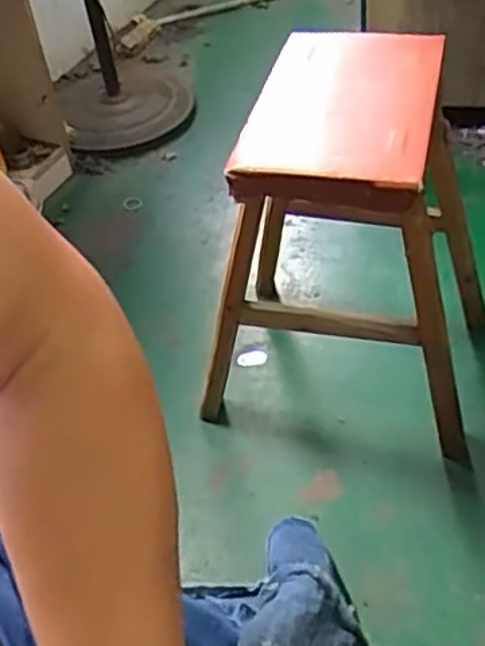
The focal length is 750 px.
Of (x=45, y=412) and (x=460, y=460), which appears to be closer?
(x=45, y=412)

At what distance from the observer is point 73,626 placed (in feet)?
1.063

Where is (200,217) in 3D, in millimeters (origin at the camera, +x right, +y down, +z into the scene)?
(-96, -241, 1681)

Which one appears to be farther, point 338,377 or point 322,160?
point 338,377

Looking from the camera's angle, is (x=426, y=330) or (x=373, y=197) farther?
(x=426, y=330)

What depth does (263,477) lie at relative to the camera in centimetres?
115.6

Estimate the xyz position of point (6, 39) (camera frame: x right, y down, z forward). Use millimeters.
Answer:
(-536, -642, 1641)

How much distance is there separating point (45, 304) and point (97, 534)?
0.099 meters

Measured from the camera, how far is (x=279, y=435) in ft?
3.939

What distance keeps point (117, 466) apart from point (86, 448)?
0.053ft

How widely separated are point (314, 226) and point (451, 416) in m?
0.570

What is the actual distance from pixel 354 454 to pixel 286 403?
0.476 feet

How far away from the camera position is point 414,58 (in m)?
1.002

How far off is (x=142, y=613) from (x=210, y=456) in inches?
34.60

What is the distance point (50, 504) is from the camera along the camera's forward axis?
32.6 centimetres

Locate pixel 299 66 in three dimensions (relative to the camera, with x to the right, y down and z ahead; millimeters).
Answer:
(86, -386, 1093)

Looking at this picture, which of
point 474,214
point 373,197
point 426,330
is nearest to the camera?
point 373,197

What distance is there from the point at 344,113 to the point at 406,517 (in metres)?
0.561

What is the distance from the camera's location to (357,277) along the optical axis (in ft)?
4.910

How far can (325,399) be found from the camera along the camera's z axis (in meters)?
1.254

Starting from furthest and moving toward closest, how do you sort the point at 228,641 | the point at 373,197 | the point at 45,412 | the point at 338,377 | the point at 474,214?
the point at 474,214
the point at 338,377
the point at 373,197
the point at 228,641
the point at 45,412

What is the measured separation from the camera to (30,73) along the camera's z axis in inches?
66.75

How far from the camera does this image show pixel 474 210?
1671 mm
